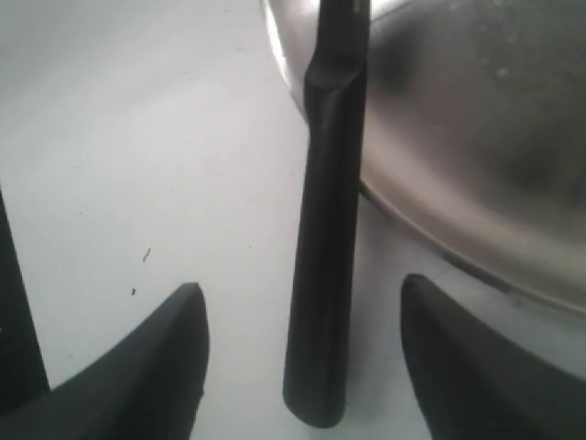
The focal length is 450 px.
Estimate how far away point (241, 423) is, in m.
0.18
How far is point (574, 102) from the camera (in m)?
0.13
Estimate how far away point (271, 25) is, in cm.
16.4
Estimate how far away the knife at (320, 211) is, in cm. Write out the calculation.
True span ≈ 1.6 cm
Opposite edges: (301, 210), (356, 214)
Apparent span = √((356 − 301)² + (214 − 210)²) = 55 px
Distance from the camera = focal length × true span / apparent span = 450 × 1.6 / 55 = 13.1 cm
